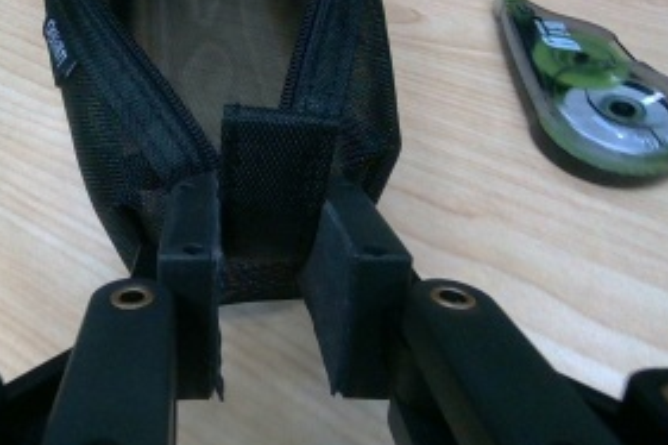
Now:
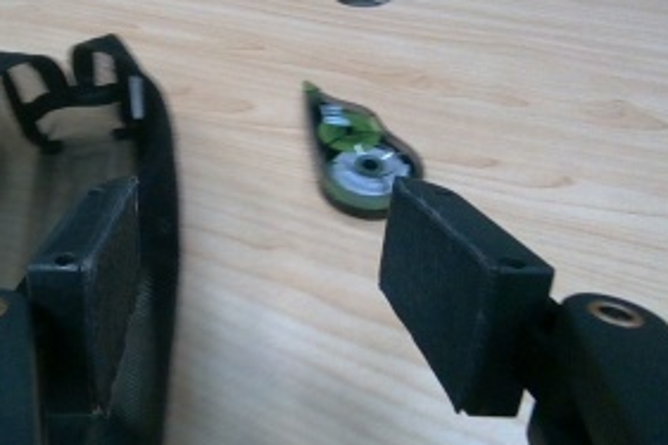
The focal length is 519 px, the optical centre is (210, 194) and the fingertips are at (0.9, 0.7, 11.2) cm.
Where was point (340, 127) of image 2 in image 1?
[567, 53]
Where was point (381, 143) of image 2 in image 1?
[633, 80]
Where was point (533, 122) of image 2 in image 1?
out of view
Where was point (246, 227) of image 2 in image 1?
[432, 182]
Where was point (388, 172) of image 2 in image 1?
[657, 123]
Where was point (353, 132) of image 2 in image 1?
[587, 60]
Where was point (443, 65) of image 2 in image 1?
out of view
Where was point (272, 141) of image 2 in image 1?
[455, 66]
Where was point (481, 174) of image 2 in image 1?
out of view
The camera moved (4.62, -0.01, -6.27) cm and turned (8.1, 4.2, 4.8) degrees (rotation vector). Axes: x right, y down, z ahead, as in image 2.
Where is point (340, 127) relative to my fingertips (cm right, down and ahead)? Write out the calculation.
Match in image 1: (567, 53)
Lens distortion: small
Corrected for the turn = (567, 53) rotated by (-8.1, -4.2, -4.8) degrees = (495, 108)
Disparity in x = 495 - 340 = 155 px
Pixels from centre = 495 - 210 = 285 px
Depth = (focal length × move right - pixels from centre × move ahead) / disparity = (519 × 4.62 - 285 × (-6.27)) / 155 = (2397.78 - (-1786.95)) / 155 = 4184.73 / 155 = 27.0 cm
Right of the camera = (x - centre x) × depth / focal length = (340 - 210) × 27.0 / 519 = 6.8 cm
Down from the camera = (y - centre y) × depth / focal length = (127 - 194) × 27.0 / 519 = -3.5 cm
From the fingertips = (right, down, depth) - fingertips = (6.8, -3.5, 27.0) - (0.9, 0.7, 11.2) = (5.9, -4.2, 15.8) cm
Would the fingertips close on that exact spot? no
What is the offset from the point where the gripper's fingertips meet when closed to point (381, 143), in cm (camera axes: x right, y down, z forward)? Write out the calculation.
Match in image 1: (633, 80)
Lens distortion: small
Corrected for the turn = (633, 80) rotated by (-8.1, -4.2, -4.8) degrees = (557, 128)
Disparity in x = 557 - 381 = 176 px
Pixels from centre = 557 - 210 = 347 px
Depth = (focal length × move right - pixels from centre × move ahead) / disparity = (519 × 4.62 - 347 × (-6.27)) / 176 = (2397.78 - (-2175.69)) / 176 = 4573.47 / 176 = 26.0 cm
Right of the camera = (x - centre x) × depth / focal length = (381 - 210) × 26.0 / 519 = 8.6 cm
Down from the camera = (y - centre y) × depth / focal length = (143 - 194) × 26.0 / 519 = -2.6 cm
From the fingertips = (right, down, depth) - fingertips = (8.6, -2.6, 26.0) - (0.9, 0.7, 11.2) = (7.7, -3.3, 14.8) cm
Would the fingertips close on that exact spot? no
